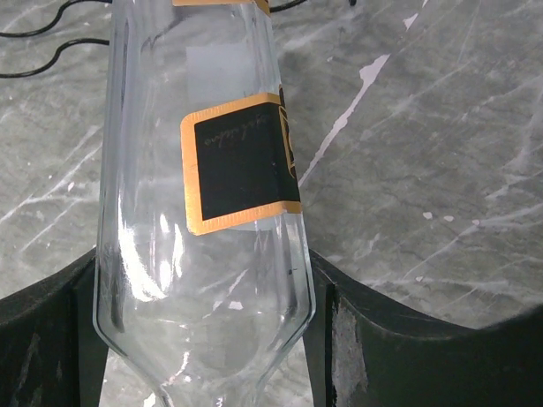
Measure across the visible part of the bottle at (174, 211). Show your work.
True span ≈ 6.1 cm
Edges: (101, 211), (300, 211)
Span in pixels = 300 - 101 = 199 px
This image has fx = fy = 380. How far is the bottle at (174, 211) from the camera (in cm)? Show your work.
Distance = focal length * true span / span in pixels = 380 * 6.1 / 199 = 11.6 cm
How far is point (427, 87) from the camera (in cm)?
22.1
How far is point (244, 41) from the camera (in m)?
0.135
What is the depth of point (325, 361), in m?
0.114
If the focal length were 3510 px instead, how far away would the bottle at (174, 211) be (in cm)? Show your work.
Distance = focal length * true span / span in pixels = 3510 * 6.1 / 199 = 107.6 cm
